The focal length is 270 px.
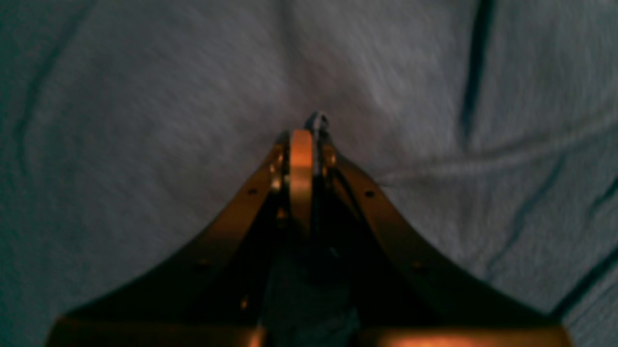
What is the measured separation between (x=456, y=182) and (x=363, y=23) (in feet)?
0.347

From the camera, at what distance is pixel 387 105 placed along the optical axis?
0.502 feet

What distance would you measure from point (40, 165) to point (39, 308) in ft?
0.329

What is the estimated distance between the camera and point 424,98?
15.1 cm

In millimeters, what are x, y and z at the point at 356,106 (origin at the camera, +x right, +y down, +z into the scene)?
(27, -39, 155)

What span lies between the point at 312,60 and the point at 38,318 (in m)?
0.256

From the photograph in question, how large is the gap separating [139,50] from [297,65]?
0.332 ft

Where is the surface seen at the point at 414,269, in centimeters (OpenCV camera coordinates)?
(2.3, 2.1, 5.8)

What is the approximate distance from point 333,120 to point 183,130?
94 mm

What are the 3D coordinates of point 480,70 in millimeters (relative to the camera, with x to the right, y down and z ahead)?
(96, -58, 148)

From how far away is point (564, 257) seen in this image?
0.484 feet

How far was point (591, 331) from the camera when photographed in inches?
5.85

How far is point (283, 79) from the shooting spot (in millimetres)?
159

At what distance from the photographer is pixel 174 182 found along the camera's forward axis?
170mm

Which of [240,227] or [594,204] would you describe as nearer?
[240,227]

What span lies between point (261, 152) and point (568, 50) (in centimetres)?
18.1

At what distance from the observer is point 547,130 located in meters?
0.145

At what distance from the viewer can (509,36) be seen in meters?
0.146

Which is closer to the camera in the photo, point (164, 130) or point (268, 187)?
point (268, 187)

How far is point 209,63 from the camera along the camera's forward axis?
16.3 centimetres

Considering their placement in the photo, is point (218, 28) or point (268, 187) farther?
point (218, 28)
